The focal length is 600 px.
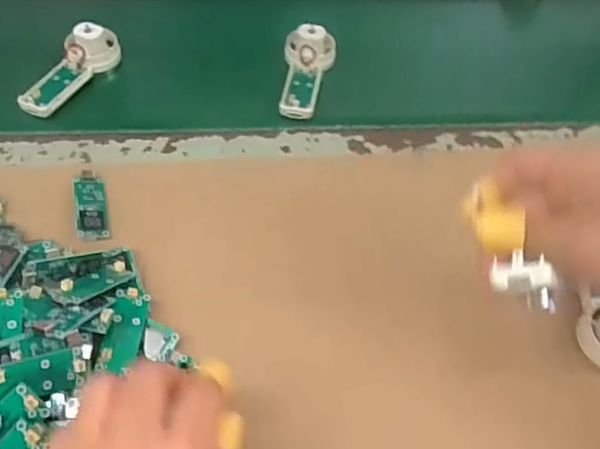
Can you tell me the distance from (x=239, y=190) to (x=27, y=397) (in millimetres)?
182

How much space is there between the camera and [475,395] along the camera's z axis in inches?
13.56

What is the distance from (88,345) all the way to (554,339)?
256mm

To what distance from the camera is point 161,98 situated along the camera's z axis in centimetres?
71.6

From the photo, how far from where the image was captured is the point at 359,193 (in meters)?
0.391

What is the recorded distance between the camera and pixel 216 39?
744 mm

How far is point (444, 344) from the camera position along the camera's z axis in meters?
0.353

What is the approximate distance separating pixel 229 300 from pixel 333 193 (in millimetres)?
97

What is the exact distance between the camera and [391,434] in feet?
1.130

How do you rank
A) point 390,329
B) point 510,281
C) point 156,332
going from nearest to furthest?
point 510,281 → point 156,332 → point 390,329

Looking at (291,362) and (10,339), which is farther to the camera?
(291,362)

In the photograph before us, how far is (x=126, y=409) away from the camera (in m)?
0.230

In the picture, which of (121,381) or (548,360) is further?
(548,360)

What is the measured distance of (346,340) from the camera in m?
0.365

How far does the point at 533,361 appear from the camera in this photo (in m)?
0.343

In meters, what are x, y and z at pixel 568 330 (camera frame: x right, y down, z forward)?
(0.154, 0.061, 0.341)

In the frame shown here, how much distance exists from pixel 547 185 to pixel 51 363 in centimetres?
24.5

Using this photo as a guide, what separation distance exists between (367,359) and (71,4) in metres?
0.544

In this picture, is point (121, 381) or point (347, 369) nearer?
point (121, 381)

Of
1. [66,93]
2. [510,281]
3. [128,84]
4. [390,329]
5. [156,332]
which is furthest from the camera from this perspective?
[128,84]

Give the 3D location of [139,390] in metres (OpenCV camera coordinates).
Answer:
(-0.065, 0.067, 0.240)

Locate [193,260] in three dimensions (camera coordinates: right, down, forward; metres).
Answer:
(-0.067, 0.023, 0.373)

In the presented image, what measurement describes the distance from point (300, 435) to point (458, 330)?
0.367 feet
